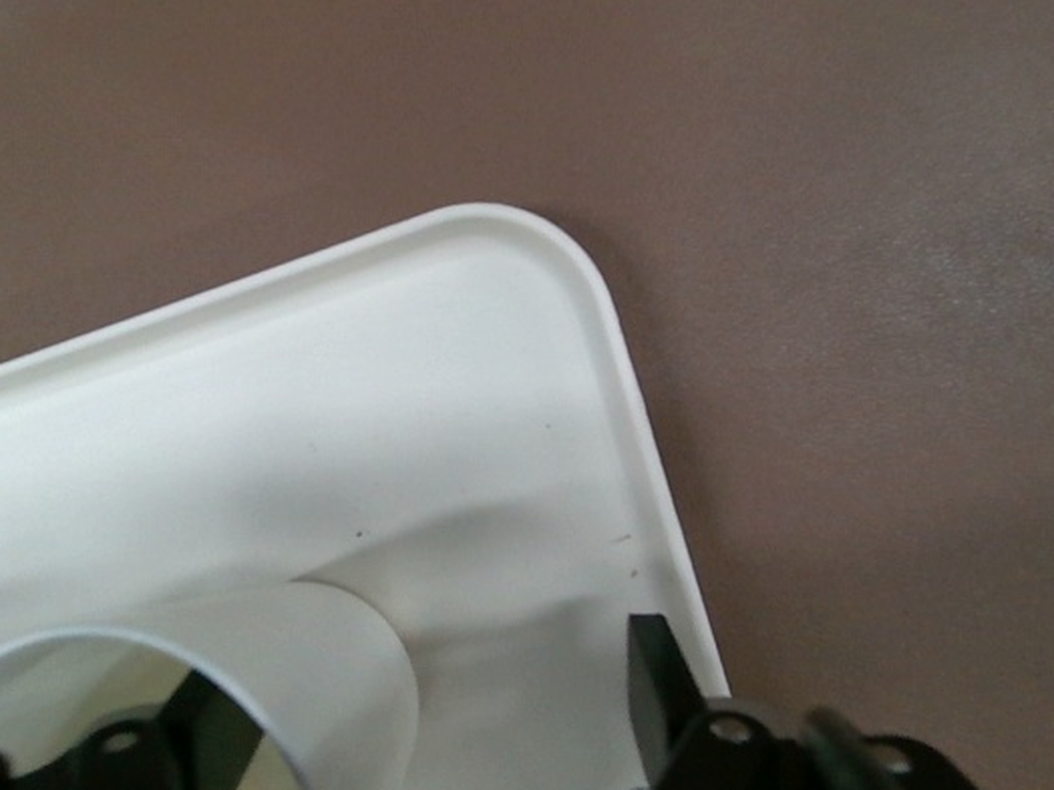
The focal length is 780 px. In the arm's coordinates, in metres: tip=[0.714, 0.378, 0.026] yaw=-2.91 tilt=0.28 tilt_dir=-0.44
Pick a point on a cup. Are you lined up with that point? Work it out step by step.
Cup: pixel (304, 656)
Where the gripper would land: (473, 609)
Offset right in the picture ~ -0.024 m
Offset up in the picture ~ 0.000 m
Picture right, in the arm's axes = (cos(yaw), sin(yaw)) = (cos(-2.91), sin(-2.91)) = (-0.973, -0.230)
Picture up, in the arm's axes = (-sin(yaw), cos(yaw)) = (0.230, -0.973)
Move = offset right * picture right + offset up * picture up = -0.024 * (-0.973, -0.230) + 0.000 * (0.230, -0.973) = (0.023, 0.006) m
New position = tip + move = (0.714, 0.378) + (0.023, 0.006) = (0.737, 0.384) m
Distance to move = sqrt(0.023**2 + 0.006**2) = 0.024 m
Lined up (within 0.02 m)? 0.024 >= 0.02, so no
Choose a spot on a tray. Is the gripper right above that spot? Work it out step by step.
Tray: pixel (399, 415)
Where the gripper would land: (473, 609)
Offset right in the picture ~ -0.018 m
Offset up in the picture ~ 0.047 m
Picture right, in the arm's axes = (cos(yaw), sin(yaw)) = (cos(-2.91), sin(-2.91)) = (-0.973, -0.230)
Picture up, in the arm's axes = (-sin(yaw), cos(yaw)) = (0.230, -0.973)
Move = offset right * picture right + offset up * picture up = -0.018 * (-0.973, -0.230) + 0.047 * (0.230, -0.973) = (0.028, -0.042) m
New position = tip + move = (0.714, 0.378) + (0.028, -0.042) = (0.742, 0.336) m
Distance to move = sqrt(0.028**2 + (-0.042)**2) = 0.050 m
Lined up (within 0.02 m)? 0.050 >= 0.02, so no
